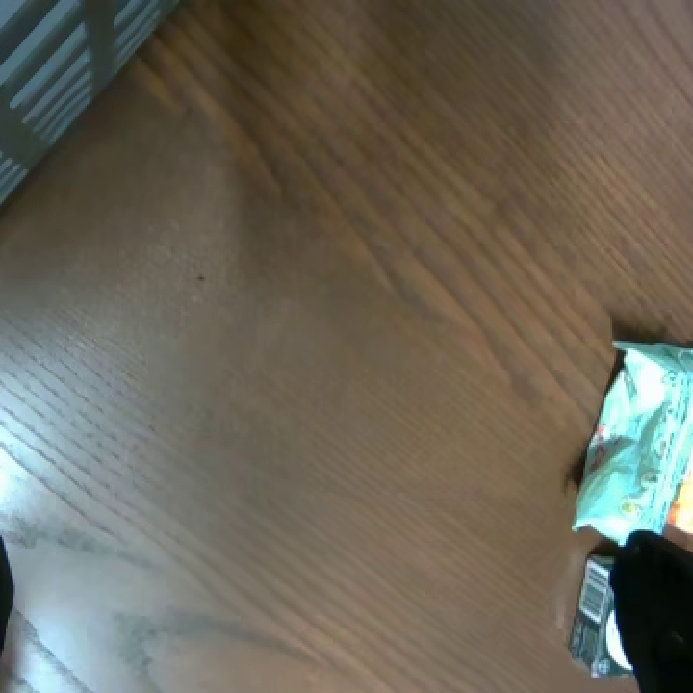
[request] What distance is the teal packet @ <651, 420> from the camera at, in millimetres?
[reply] 331 millimetres.
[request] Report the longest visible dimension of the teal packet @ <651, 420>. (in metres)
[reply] 0.109 metres.
